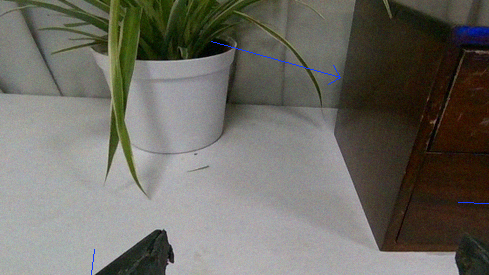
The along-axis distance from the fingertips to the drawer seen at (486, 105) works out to 0.169 m.
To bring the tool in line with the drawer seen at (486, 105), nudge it right.
